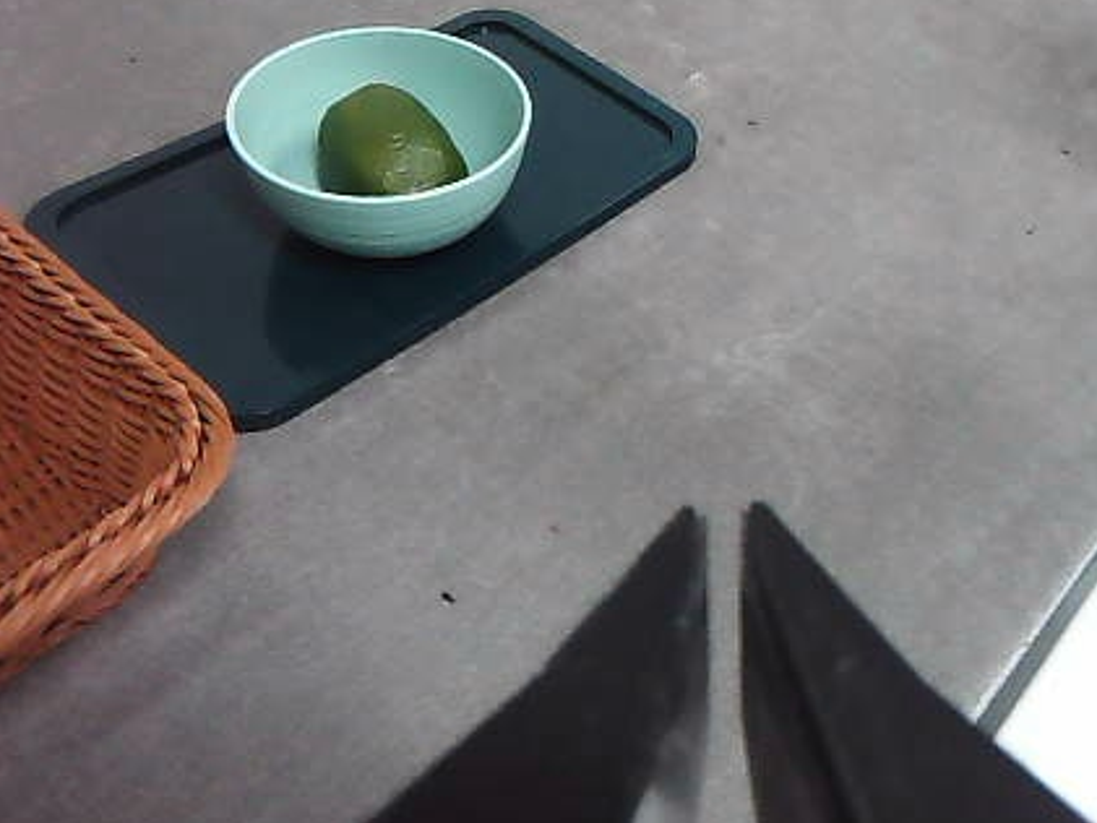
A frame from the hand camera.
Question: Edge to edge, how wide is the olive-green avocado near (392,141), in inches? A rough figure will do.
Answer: 2

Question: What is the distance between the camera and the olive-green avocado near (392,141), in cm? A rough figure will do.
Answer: 49

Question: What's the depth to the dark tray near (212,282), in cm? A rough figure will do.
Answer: 49

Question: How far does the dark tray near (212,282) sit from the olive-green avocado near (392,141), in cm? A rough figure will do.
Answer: 9

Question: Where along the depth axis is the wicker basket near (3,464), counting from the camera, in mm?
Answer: 404

